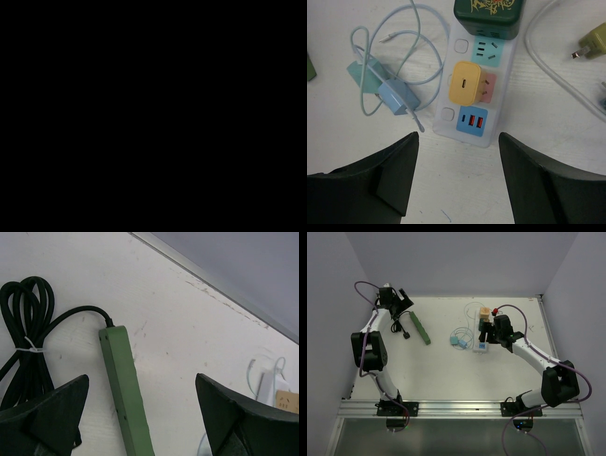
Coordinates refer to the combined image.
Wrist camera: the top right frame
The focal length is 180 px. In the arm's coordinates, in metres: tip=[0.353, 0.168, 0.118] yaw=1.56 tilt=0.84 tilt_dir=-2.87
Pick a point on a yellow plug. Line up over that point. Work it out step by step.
Yellow plug: at (465, 83)
Where the gripper would land: (477, 125)
Offset right in the image: about -0.003 m
Offset up in the image: about 0.046 m
Image right, in the arm's axes = (cos(yaw), sin(yaw)) = (cos(1.56), sin(1.56)) = (0.011, 1.000)
Image up, in the arm's axes = (-sin(yaw), cos(yaw)) = (-1.000, 0.011)
Move = offset right * image right + offset up * image up = -0.003 * (0.011, 1.000) + 0.046 * (-1.000, 0.011) = (-0.046, -0.002) m
New position = tip + move = (0.353, 0.168) + (-0.046, -0.002) = (0.307, 0.166) m
Length of the move = sqrt((-0.046)^2 + (-0.002)^2) = 0.046 m
Lined up before moving (within 0.02 m)? 0.046 >= 0.02, so no
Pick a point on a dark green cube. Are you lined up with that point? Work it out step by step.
Dark green cube: at (489, 16)
Where the gripper would land: (477, 125)
Offset right in the image: about 0.022 m
Offset up in the image: about 0.096 m
Image right, in the arm's axes = (cos(yaw), sin(yaw)) = (cos(1.56), sin(1.56)) = (0.011, 1.000)
Image up, in the arm's axes = (-sin(yaw), cos(yaw)) = (-1.000, 0.011)
Move = offset right * image right + offset up * image up = 0.022 * (0.011, 1.000) + 0.096 * (-1.000, 0.011) = (-0.096, 0.023) m
New position = tip + move = (0.353, 0.168) + (-0.096, 0.023) = (0.257, 0.191) m
Length of the move = sqrt((-0.096)^2 + 0.023^2) = 0.099 m
Lined up (within 0.02 m)? 0.099 >= 0.02, so no
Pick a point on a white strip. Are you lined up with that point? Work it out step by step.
White strip: at (502, 70)
Where the gripper would land: (477, 125)
Offset right in the image: about 0.028 m
Offset up in the image: about 0.063 m
Image right, in the arm's axes = (cos(yaw), sin(yaw)) = (cos(1.56), sin(1.56)) = (0.011, 1.000)
Image up, in the arm's axes = (-sin(yaw), cos(yaw)) = (-1.000, 0.011)
Move = offset right * image right + offset up * image up = 0.028 * (0.011, 1.000) + 0.063 * (-1.000, 0.011) = (-0.063, 0.029) m
New position = tip + move = (0.353, 0.168) + (-0.063, 0.029) = (0.290, 0.197) m
Length of the move = sqrt((-0.063)^2 + 0.029^2) = 0.069 m
Lined up (within 0.02 m)? 0.069 >= 0.02, so no
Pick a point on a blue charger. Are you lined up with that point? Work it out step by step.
Blue charger: at (397, 98)
Where the gripper would land: (477, 125)
Offset right in the image: about -0.108 m
Offset up in the image: about 0.032 m
Image right, in the arm's axes = (cos(yaw), sin(yaw)) = (cos(1.56), sin(1.56)) = (0.011, 1.000)
Image up, in the arm's axes = (-sin(yaw), cos(yaw)) = (-1.000, 0.011)
Move = offset right * image right + offset up * image up = -0.108 * (0.011, 1.000) + 0.032 * (-1.000, 0.011) = (-0.033, -0.108) m
New position = tip + move = (0.353, 0.168) + (-0.033, -0.108) = (0.320, 0.060) m
Length of the move = sqrt((-0.033)^2 + (-0.108)^2) = 0.113 m
Lined up (within 0.02 m)? 0.113 >= 0.02, so no
